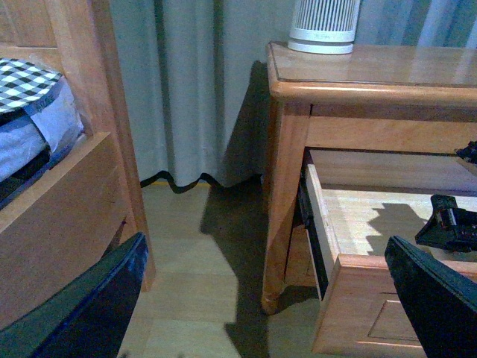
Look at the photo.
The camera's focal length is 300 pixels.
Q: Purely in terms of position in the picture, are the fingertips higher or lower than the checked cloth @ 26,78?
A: lower
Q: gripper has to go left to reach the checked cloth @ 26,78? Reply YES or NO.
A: YES
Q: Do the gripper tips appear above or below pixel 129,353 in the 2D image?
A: above
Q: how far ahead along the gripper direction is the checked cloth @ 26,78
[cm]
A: 31.6
